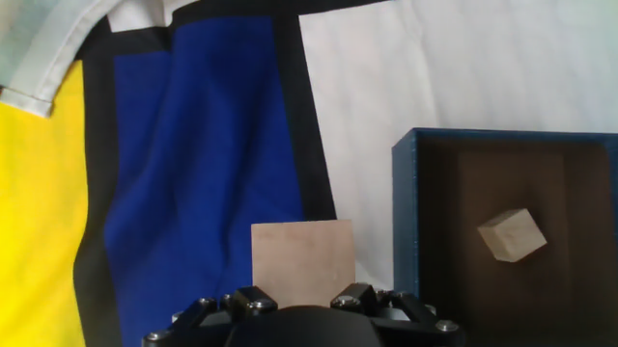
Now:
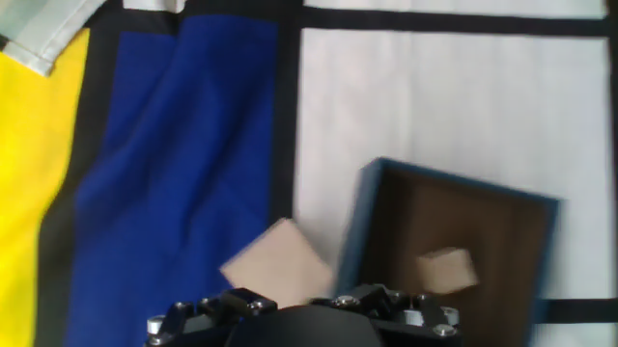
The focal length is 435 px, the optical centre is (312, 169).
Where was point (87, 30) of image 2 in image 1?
[79, 62]
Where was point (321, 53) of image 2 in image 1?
[322, 37]
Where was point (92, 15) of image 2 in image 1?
[81, 46]
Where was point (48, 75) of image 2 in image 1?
[49, 115]
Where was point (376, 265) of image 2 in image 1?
[430, 246]
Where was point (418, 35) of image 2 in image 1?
out of view
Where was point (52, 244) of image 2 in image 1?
[87, 289]
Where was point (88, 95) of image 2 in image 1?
[94, 129]
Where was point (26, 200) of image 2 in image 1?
[52, 249]
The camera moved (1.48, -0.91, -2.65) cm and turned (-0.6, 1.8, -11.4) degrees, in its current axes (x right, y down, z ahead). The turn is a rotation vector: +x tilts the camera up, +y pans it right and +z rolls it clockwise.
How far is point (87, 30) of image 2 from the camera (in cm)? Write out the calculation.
In image 1: (79, 62)
Lens distortion: small
Corrected for the turn = (79, 62) rotated by (0.6, -1.8, 11.4) degrees = (87, 9)
Parallax in y = 9 - 30 = -21 px
Pixels from centre = 9 - 169 = -160 px
Depth = (focal length · move down - pixels from centre · move ahead) / parallax = (435 · (-0.91) - (-160) · (-2.65)) / (-21) = (-395.85 - 424) / (-21) = -819.85 / (-21) = 39.0 cm
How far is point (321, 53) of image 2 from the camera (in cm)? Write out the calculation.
In image 1: (322, 37)
Lens distortion: small
Corrected for the turn = (322, 37) rotated by (0.6, -1.8, 11.4) degrees = (335, 35)
Parallax in y = 35 - 53 = -18 px
Pixels from centre = 35 - 169 = -134 px
Depth = (focal length · move down - pixels from centre · move ahead) / parallax = (435 · (-0.91) - (-134) · (-2.65)) / (-18) = (-395.85 - 355.1) / (-18) = -750.95 / (-18) = 41.7 cm
